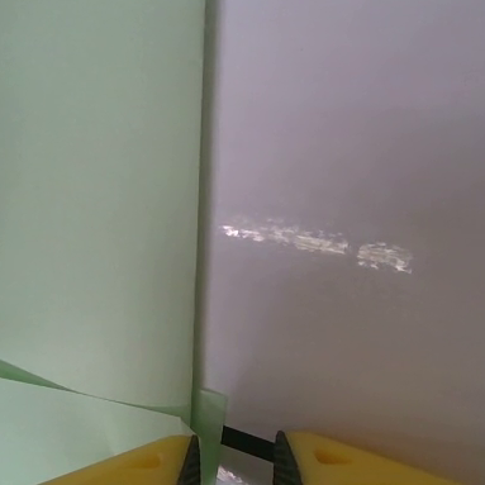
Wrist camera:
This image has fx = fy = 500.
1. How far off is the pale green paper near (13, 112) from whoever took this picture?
approximately 108 millimetres
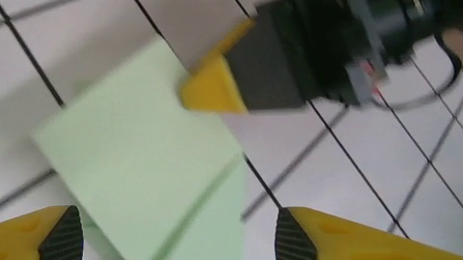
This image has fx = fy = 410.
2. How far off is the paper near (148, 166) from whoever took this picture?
approximately 226 millimetres
